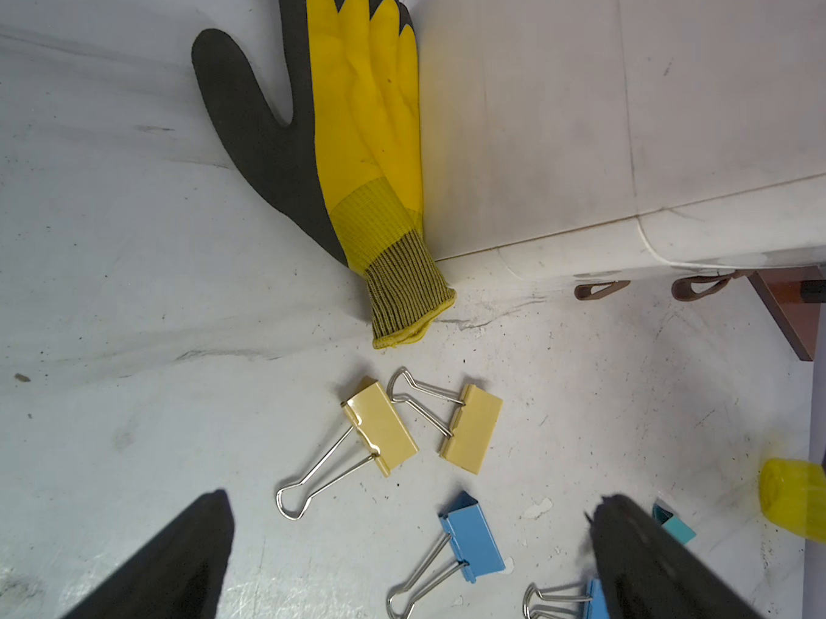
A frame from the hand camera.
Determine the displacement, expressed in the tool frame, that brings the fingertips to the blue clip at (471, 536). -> right 3.5 cm, down 18.1 cm and forward 11.4 cm
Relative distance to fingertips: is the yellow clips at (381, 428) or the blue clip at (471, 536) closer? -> the yellow clips
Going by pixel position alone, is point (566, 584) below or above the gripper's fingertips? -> below
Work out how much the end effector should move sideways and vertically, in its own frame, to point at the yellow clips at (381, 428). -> left 2.3 cm and down 9.5 cm
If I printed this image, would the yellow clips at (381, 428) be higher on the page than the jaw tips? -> yes
